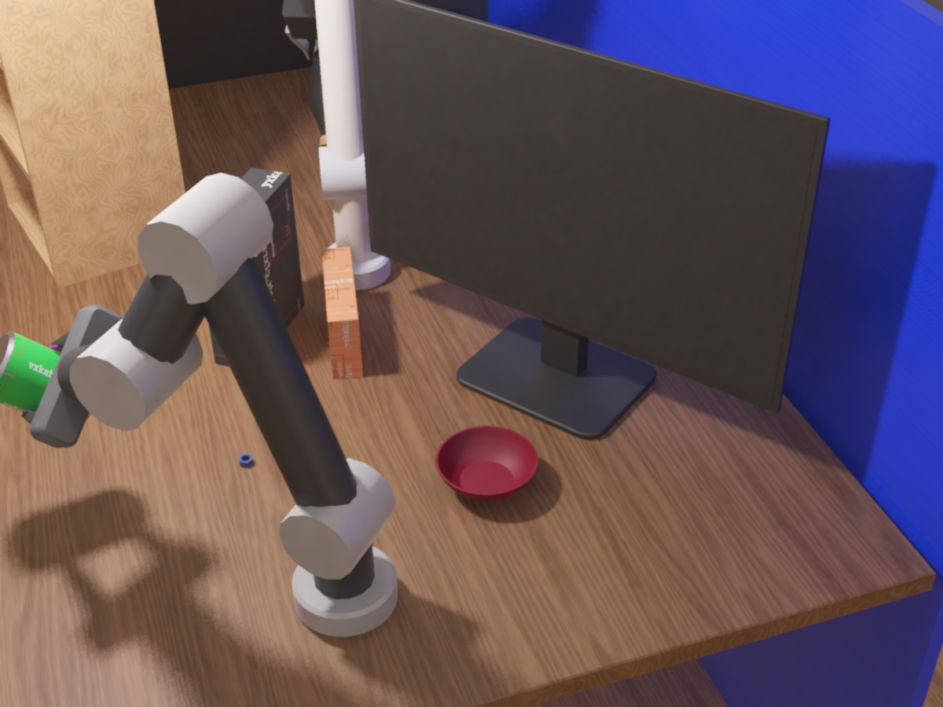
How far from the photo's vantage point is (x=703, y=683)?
2.107 meters

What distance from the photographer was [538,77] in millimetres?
1448

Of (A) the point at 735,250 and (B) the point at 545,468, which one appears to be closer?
(A) the point at 735,250

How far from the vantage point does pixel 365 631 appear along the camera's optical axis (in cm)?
134.6

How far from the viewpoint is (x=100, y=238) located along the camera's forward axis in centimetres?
185.6

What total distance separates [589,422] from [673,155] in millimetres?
367

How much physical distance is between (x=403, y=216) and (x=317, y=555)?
1.834 feet

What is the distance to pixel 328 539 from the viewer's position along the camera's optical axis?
4.154ft

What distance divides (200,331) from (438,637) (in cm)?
63.5

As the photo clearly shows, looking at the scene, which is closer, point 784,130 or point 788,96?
point 784,130

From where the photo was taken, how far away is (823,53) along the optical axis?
4.682ft

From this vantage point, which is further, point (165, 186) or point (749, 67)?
point (165, 186)

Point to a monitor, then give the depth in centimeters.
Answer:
(587, 210), 150.5 centimeters

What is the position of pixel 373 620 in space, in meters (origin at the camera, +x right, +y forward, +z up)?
(-0.101, 1.343, -0.276)

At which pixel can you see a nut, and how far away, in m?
(247, 458), 1.563 m

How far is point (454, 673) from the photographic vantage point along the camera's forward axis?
1.308m

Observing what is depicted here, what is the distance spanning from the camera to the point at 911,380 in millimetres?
1397

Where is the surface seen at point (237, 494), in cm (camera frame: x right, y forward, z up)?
(-27.2, 151.8, -16.4)

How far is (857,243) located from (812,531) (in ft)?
1.064
